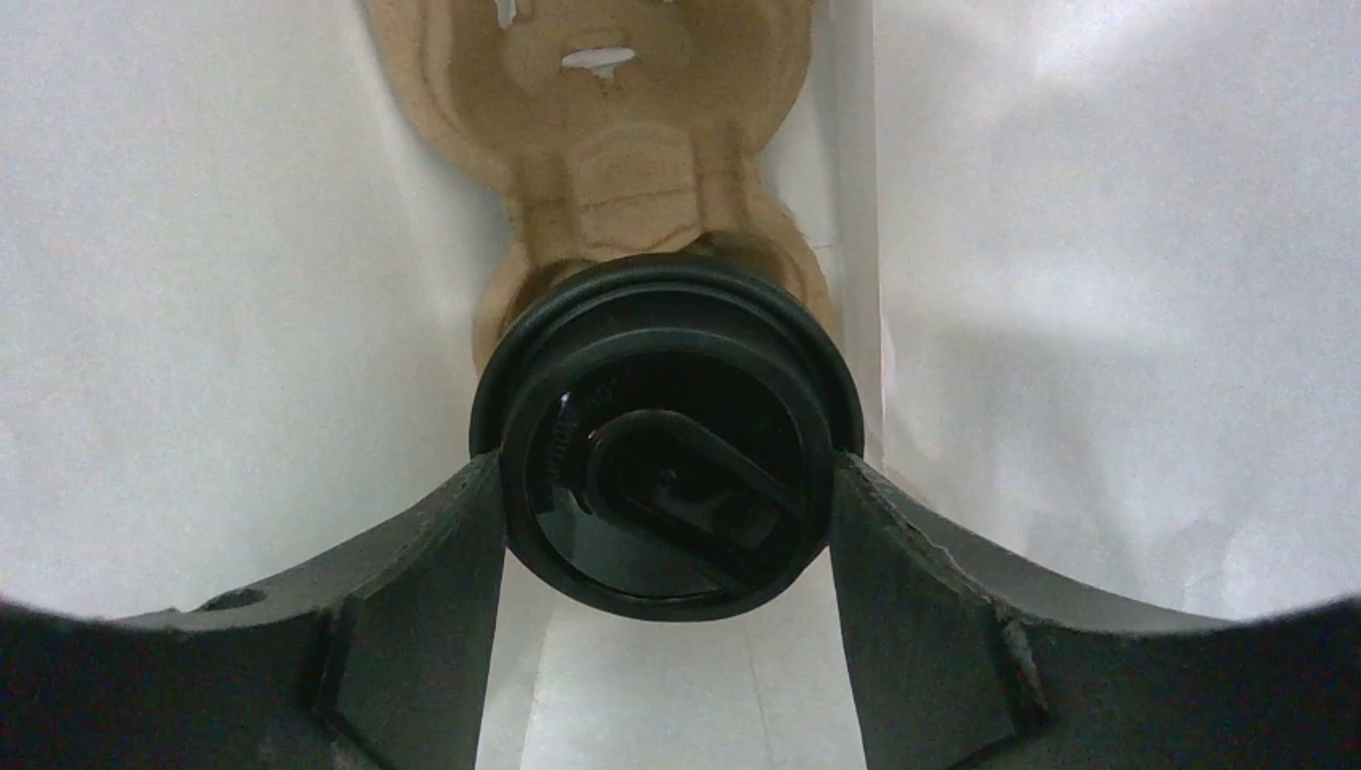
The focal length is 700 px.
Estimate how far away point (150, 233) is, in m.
0.197
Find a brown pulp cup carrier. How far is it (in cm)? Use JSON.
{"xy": [607, 105], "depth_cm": 18.6}
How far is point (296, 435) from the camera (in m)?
0.232
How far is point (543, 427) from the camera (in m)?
0.139
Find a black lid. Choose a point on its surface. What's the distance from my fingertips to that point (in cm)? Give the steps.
Where the fingertips would meet: at (669, 465), depth ≈ 15.0 cm
Black lid: at (668, 405), depth ≈ 14.0 cm
Ahead = object depth - fingertip depth = 14.0 - 15.0 = -1.0 cm
Right of the fingertips ≈ 0.0 cm
Down from the fingertips ≈ -1.3 cm
Distance = √(ahead² + right² + down²) = √((-1.0)² + 0.0² + (-1.3)²) = 1.6 cm
